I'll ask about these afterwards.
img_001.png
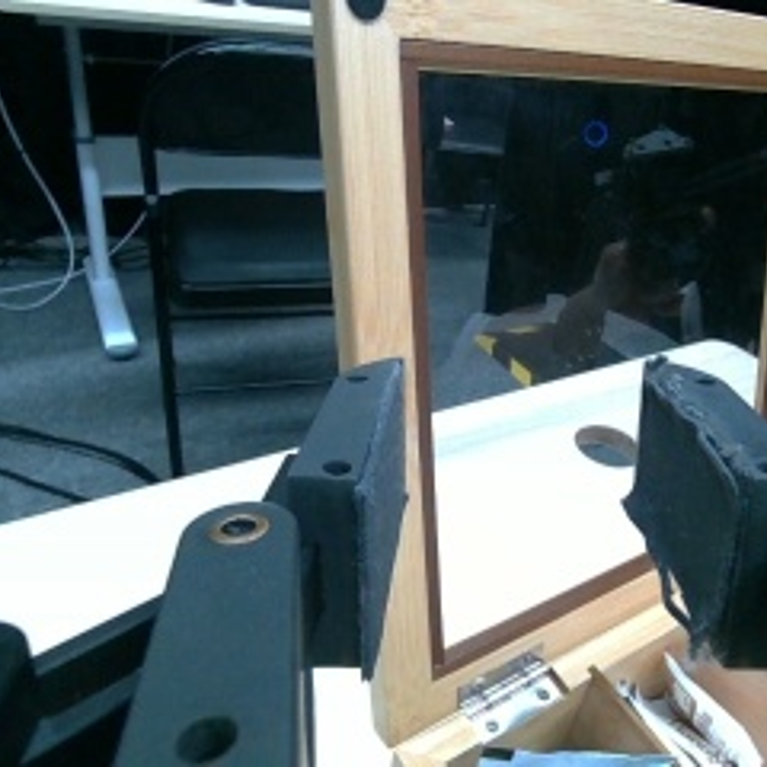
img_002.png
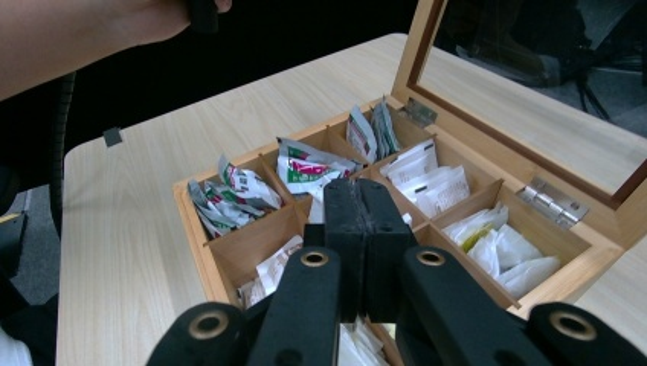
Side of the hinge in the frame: right.
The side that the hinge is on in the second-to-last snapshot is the right.
